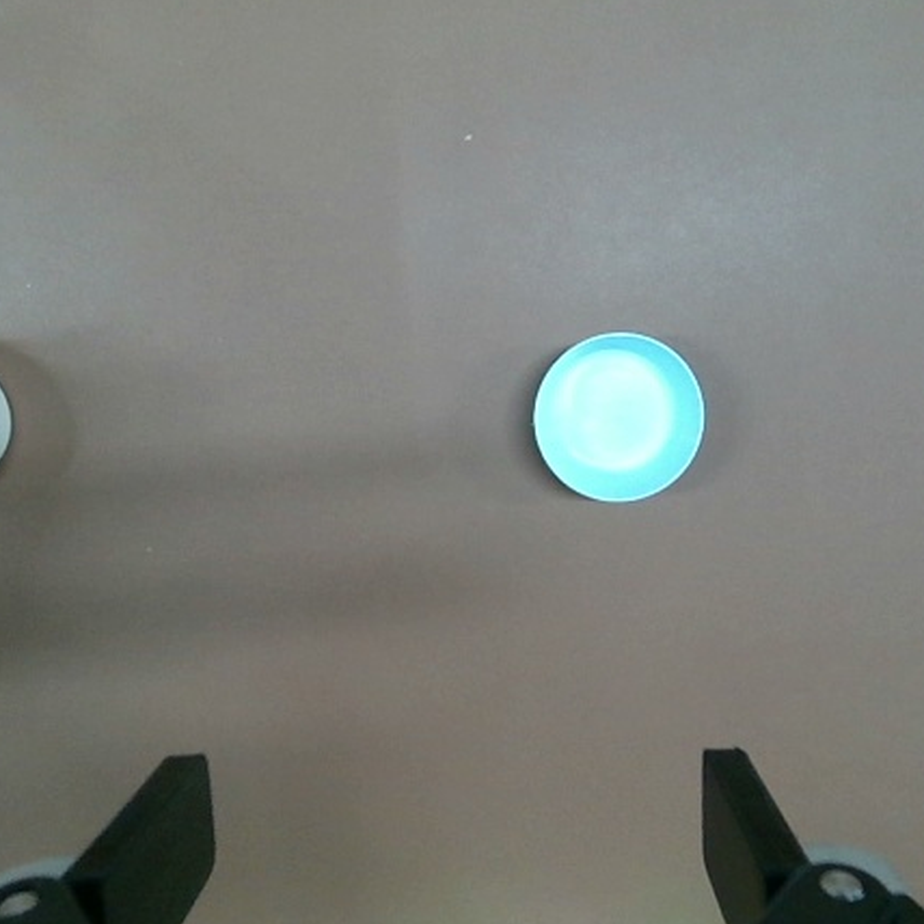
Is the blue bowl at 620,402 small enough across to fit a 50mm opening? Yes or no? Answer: No
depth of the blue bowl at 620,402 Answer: 24.8in
